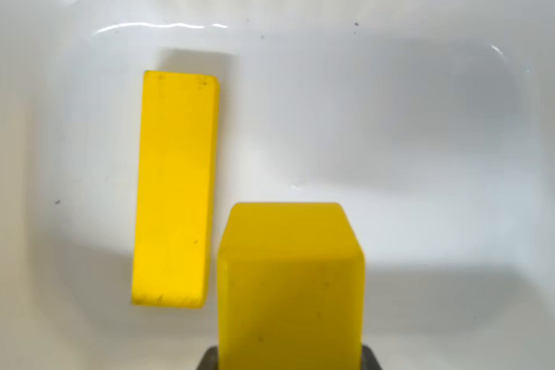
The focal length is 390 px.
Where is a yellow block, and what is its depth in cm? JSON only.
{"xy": [291, 256], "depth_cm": 7.7}
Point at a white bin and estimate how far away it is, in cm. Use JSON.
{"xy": [459, 75], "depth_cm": 17.9}
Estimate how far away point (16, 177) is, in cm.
15.4
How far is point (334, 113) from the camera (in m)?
0.177
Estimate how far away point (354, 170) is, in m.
0.179
